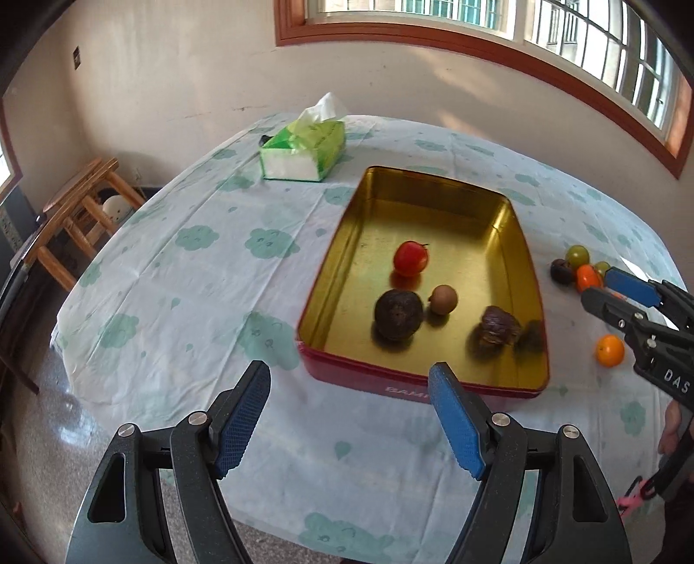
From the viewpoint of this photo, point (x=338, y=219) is 30.1 cm away.
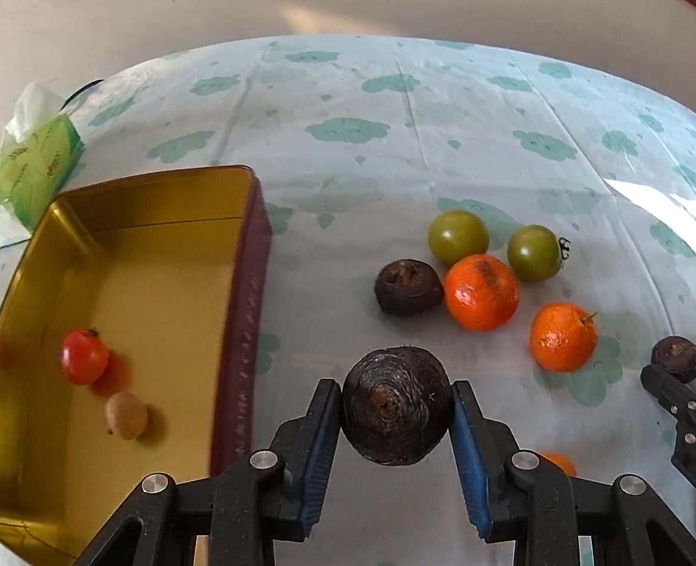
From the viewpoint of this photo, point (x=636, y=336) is 19.2 cm away.
